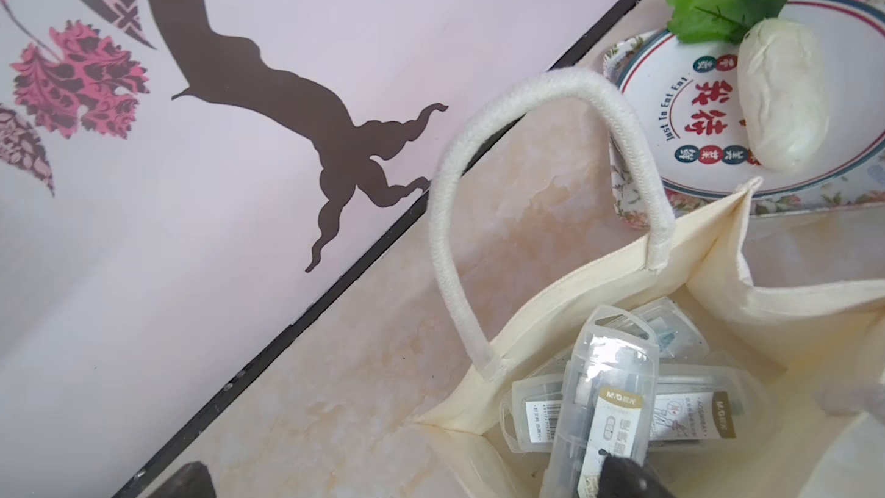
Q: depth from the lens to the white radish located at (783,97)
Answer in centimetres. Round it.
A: I'd estimate 30 centimetres.
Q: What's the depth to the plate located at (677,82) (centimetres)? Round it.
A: Somewhere near 39 centimetres.
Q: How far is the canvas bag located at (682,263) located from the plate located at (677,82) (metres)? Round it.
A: Around 0.23 metres, point to point.
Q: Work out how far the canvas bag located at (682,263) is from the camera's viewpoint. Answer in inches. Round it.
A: Approximately 10 inches.
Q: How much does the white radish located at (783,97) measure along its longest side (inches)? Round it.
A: 5 inches, roughly.
